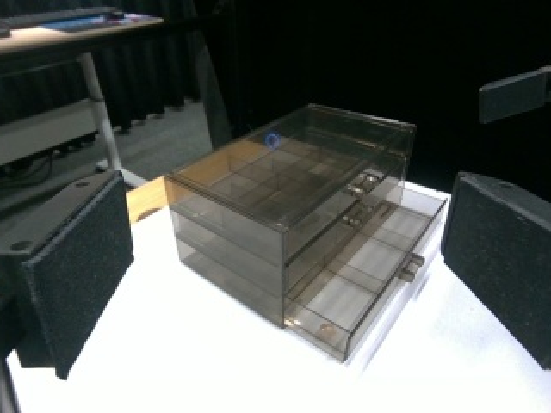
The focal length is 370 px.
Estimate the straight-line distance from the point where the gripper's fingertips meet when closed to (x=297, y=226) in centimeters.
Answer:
15.5

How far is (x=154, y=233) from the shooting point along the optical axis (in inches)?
16.51

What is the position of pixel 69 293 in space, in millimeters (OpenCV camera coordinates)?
(-41, 17, 71)

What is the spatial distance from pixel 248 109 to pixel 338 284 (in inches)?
49.82

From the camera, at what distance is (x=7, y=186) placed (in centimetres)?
179.6

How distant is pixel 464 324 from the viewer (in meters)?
0.316

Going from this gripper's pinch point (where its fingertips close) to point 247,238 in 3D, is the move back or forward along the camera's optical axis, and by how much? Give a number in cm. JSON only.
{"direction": "forward", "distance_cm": 17.0}

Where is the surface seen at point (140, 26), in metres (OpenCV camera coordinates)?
(-0.435, -0.578, 1.170)

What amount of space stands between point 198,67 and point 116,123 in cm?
103.0

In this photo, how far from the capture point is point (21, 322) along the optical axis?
0.207ft

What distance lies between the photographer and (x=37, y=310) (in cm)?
6.2

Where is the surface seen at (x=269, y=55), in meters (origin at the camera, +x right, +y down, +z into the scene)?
(-0.024, -0.543, 1.340)

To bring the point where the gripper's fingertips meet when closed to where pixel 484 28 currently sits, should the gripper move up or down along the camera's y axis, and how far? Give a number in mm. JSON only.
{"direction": "up", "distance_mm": 296}

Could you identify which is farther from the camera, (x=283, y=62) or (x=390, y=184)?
(x=283, y=62)

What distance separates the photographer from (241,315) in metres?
0.323

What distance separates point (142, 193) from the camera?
0.518m

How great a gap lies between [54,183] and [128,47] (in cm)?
94.8

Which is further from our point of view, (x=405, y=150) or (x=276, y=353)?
(x=405, y=150)

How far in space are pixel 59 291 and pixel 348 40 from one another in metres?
0.861

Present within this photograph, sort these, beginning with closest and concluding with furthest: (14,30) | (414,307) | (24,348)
(24,348), (414,307), (14,30)

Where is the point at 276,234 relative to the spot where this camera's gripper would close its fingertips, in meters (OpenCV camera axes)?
(-0.005, 0.013, 0.147)

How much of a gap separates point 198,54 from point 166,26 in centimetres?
27.0

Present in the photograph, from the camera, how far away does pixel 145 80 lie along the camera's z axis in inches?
93.34

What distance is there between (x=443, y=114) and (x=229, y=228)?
0.586 metres

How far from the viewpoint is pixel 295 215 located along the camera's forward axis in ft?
0.879

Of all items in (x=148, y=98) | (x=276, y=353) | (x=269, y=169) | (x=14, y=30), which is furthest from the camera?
(x=148, y=98)
